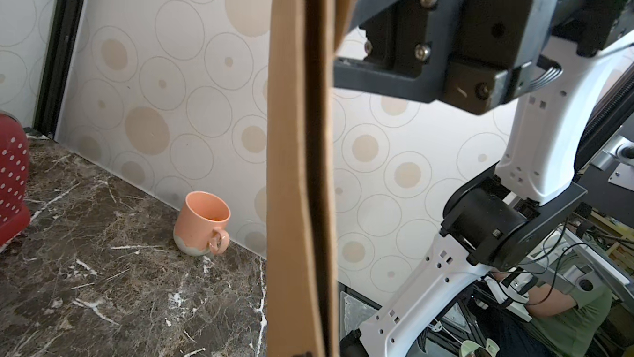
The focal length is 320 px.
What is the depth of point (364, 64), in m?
0.14
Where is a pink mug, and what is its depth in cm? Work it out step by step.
Location: (199, 231)
Opposite edges: (176, 222), (225, 224)
Size in the image = sqrt((225 - 176)^2 + (224 - 222)^2) = 49 px
Physical size: about 9.7 cm
Depth = focal length * physical size / size in the image = 320 * 9.7 / 49 = 63.3 cm
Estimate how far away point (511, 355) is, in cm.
136.0
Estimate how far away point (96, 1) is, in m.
0.64
